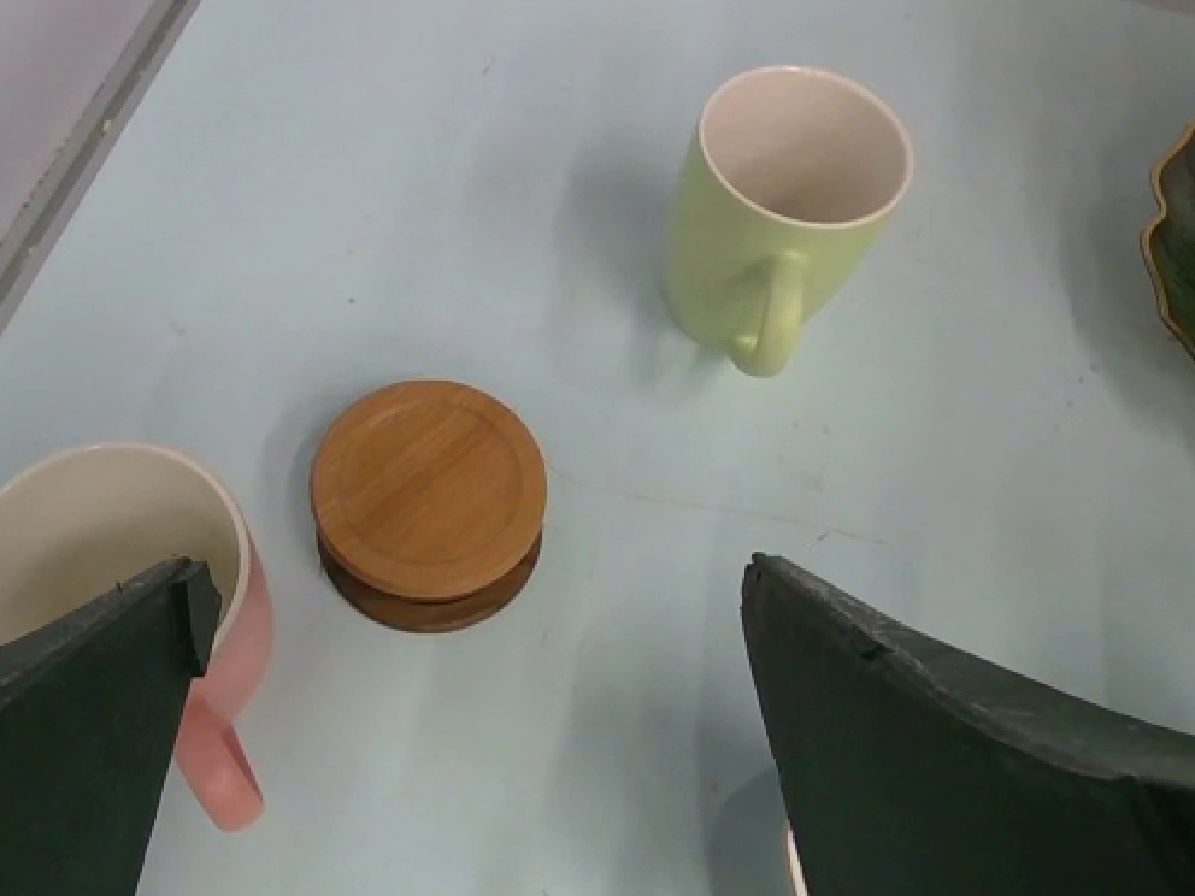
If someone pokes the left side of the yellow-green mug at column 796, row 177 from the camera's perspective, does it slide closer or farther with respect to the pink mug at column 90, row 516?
farther
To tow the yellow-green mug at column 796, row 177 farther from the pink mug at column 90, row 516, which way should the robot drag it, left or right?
right
